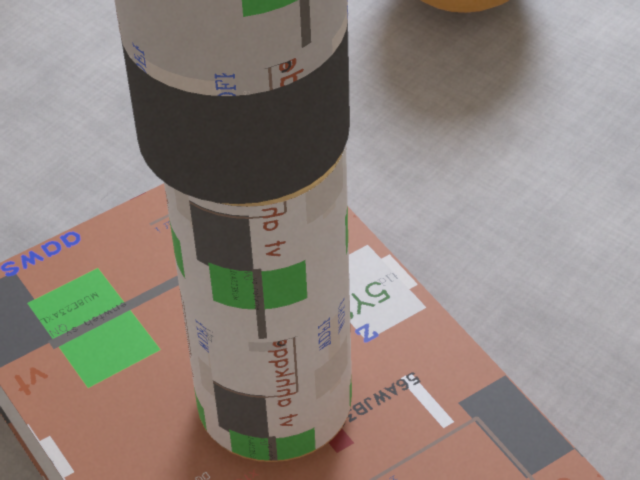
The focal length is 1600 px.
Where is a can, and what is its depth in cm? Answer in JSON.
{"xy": [268, 316], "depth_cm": 47.3}
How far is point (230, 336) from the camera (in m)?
0.482
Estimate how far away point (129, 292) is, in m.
0.586
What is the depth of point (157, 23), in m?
0.389
